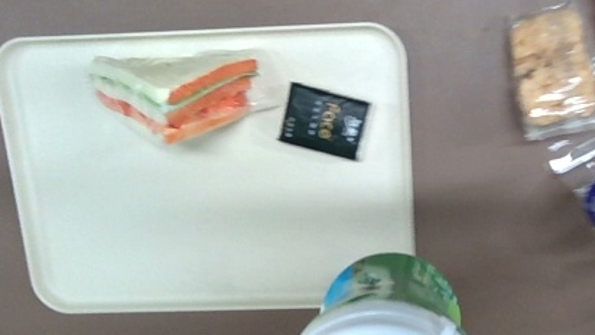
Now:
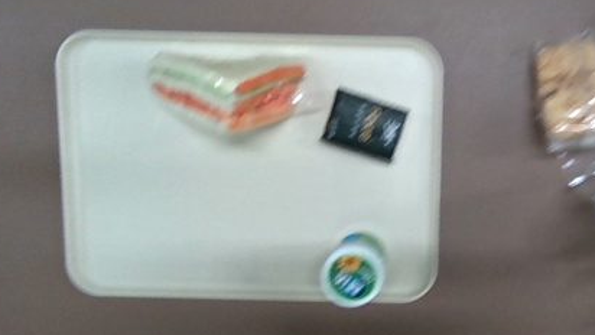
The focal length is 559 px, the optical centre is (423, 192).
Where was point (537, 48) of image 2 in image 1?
[512, 21]
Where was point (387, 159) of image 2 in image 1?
[352, 157]
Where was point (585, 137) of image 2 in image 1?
[567, 122]
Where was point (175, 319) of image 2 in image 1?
[148, 333]
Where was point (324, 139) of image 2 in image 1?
[282, 139]
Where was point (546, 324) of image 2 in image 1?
[538, 322]
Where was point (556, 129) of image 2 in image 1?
[534, 114]
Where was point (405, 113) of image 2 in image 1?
[367, 105]
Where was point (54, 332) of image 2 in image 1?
out of view
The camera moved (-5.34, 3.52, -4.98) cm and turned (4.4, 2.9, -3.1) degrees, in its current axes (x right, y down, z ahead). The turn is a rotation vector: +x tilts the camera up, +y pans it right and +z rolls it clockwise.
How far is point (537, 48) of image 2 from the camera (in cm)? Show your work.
In image 1: (512, 21)
Lens distortion: small
Corrected for the turn = (512, 21) rotated by (-4.4, -2.9, 3.1) degrees = (489, 72)
Parallax in x = 489 - 537 = -48 px
Pixels from centre = 489 - 423 = 66 px
Depth = (focal length × move right - pixels from centre × move ahead) / parallax = (559 × (-5.34) - 66 × (-4.98)) / (-48) = (-2985.06 - (-328.68)) / (-48) = -2656.38 / (-48) = 55.3 cm
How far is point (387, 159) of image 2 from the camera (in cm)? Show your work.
In image 1: (352, 157)
Lens distortion: small
Corrected for the turn = (352, 157) rotated by (-4.4, -2.9, 3.1) degrees = (324, 195)
Parallax in x = 324 - 387 = -63 px
Pixels from centre = 324 - 423 = -99 px
Depth = (focal length × move right - pixels from centre × move ahead) / parallax = (559 × (-5.34) - (-99) × (-4.98)) / (-63) = (-2985.06 - 493.02) / (-63) = -3478.08 / (-63) = 55.2 cm
